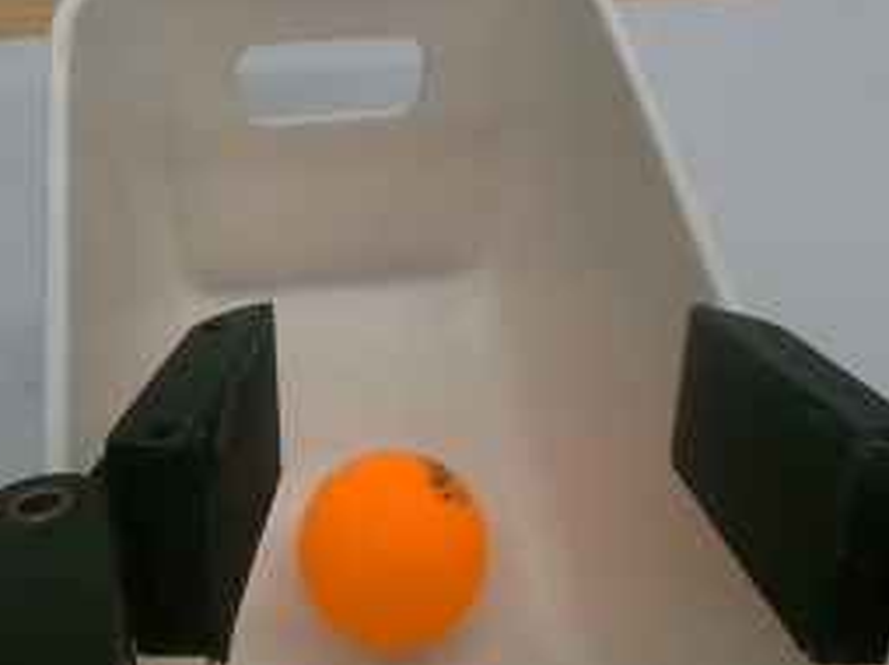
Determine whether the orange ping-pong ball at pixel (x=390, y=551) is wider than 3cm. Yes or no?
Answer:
Yes.
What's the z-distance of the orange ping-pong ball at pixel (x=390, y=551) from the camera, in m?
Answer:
0.155
